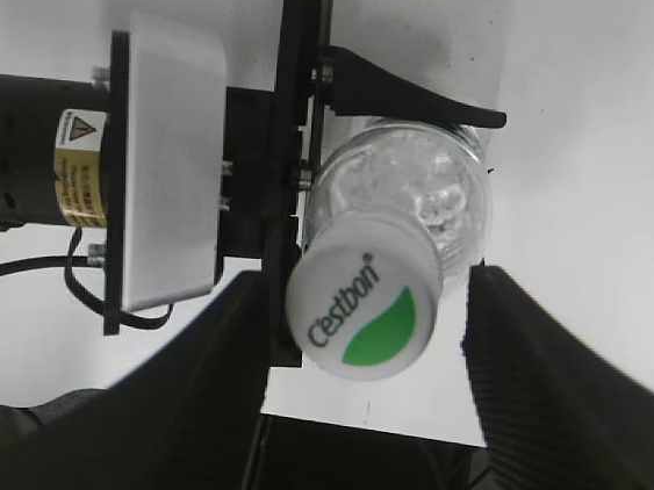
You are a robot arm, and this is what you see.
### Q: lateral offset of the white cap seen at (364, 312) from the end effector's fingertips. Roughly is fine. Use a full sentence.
Measured left/right from the fingertips, the white cap seen at (364, 312) sits 1 millimeter left.

